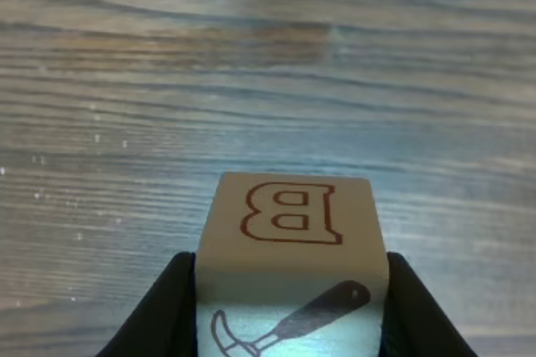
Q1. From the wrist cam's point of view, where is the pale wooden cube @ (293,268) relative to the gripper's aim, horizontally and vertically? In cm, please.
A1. right: 0.4 cm; up: 1.4 cm

